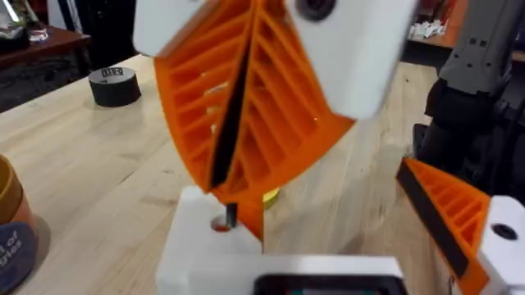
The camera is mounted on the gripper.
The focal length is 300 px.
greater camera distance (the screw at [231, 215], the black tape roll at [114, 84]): the black tape roll
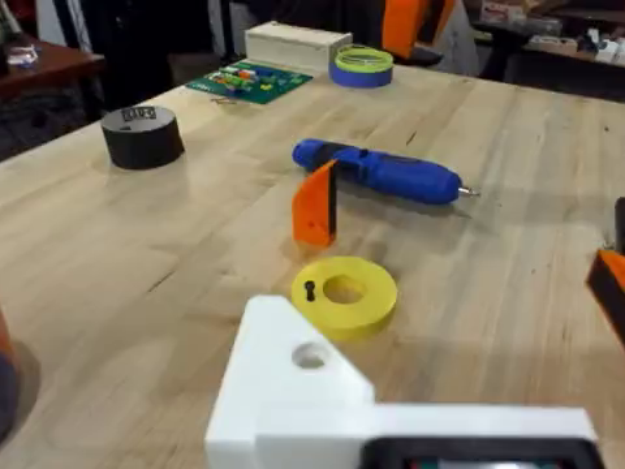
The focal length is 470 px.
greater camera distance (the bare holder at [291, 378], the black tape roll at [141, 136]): the black tape roll
